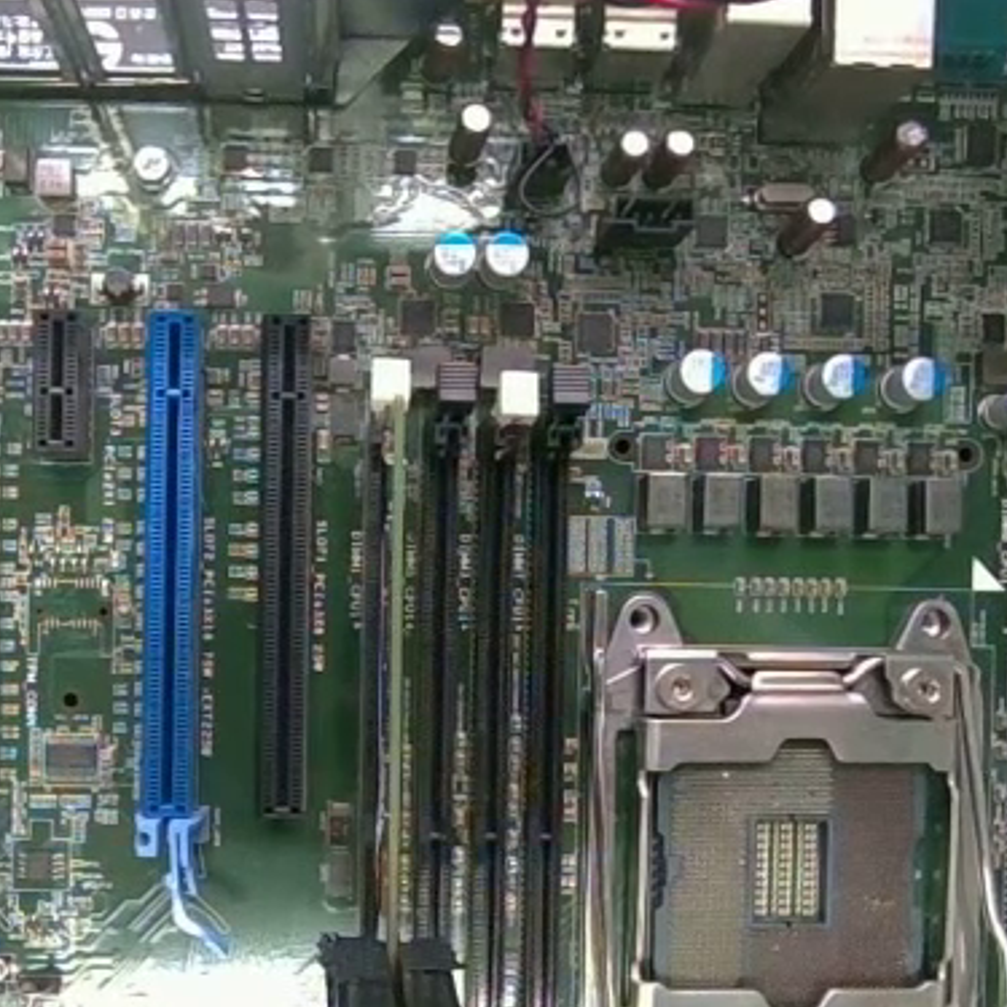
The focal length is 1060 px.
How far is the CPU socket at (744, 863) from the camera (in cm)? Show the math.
Physical span ~ 7.9 cm
Edge pixels: (584, 858), (994, 871)
Span in the image = sqrt((994 - 584)**2 + (871 - 858)**2) = 410 px
Depth = focal length * physical span / span in the image = 1060 * 7.9 / 410 = 20.4 cm
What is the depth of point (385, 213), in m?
0.198
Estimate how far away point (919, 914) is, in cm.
19.9
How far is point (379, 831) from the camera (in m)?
0.195
